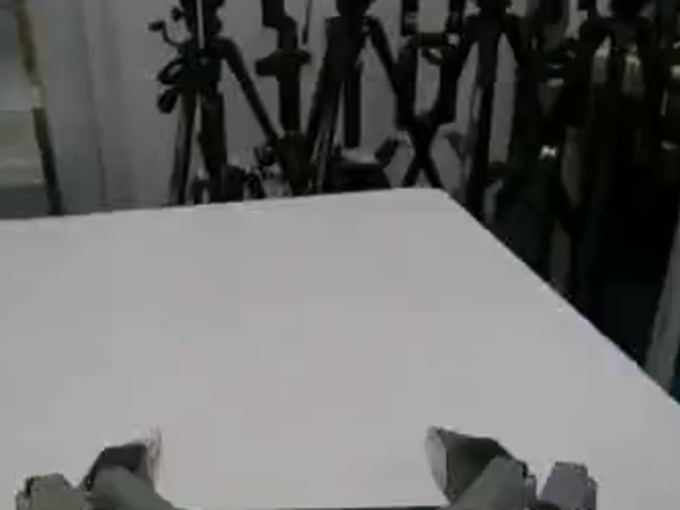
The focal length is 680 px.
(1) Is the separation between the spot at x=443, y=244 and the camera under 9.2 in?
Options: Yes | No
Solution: No
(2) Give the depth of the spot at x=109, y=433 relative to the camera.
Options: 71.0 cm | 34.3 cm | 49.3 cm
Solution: 34.3 cm
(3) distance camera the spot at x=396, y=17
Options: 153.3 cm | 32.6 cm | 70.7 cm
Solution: 153.3 cm
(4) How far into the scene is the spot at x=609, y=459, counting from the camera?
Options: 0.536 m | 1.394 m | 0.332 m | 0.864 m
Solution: 0.332 m
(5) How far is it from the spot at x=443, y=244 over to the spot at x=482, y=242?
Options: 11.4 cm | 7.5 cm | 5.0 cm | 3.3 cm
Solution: 3.3 cm
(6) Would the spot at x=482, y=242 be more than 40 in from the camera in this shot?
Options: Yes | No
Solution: No
